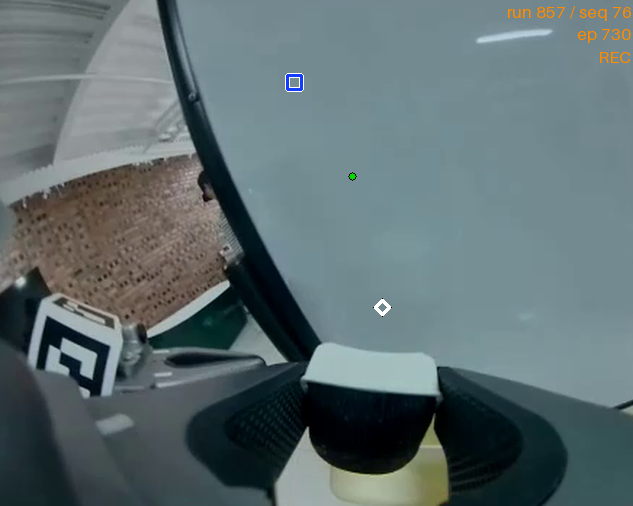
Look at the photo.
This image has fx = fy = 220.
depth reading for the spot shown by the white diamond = 5.1 inches
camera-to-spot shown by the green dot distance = 4.0 inches
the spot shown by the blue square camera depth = 3.6 inches
